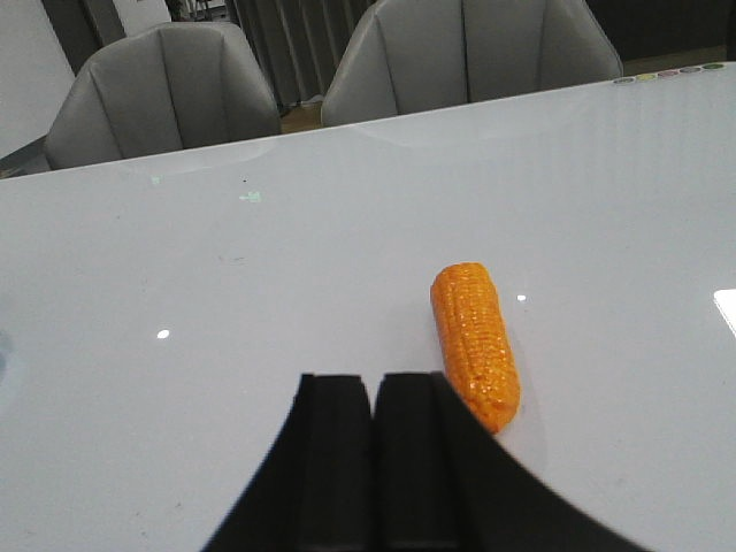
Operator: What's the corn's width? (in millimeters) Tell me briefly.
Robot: Best guess: 38mm.
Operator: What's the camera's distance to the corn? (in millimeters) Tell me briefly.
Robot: Depth: 318mm.
